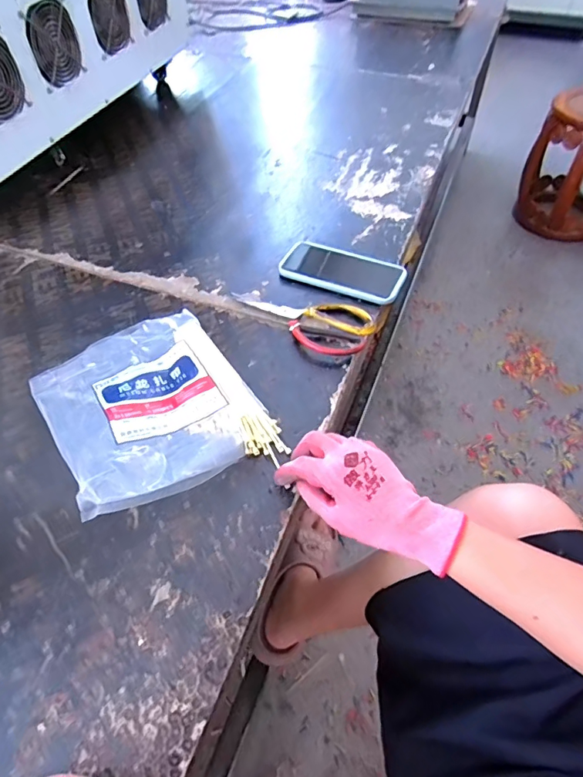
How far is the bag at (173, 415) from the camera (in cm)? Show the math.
Edge pixels: (77, 506), (278, 425)
Real size parallel to the image plane ~ 23.3 cm
Size in the image = sqrt((278 - 77)**2 + (506 - 425)**2) = 217 px
Focal length ~ 460 px
Depth = focal length * real size / size in the image = 460 * 23.3 / 217 = 49.4 cm
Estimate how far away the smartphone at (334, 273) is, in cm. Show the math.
Edge pixels: (282, 258), (400, 290)
Real size parallel to the image plane ~ 17.1 cm
Size in the image = sqrt((400 - 282)**2 + (290 - 258)**2) = 122 px
Depth = focal length * real size / size in the image = 460 * 17.1 / 122 = 64.5 cm
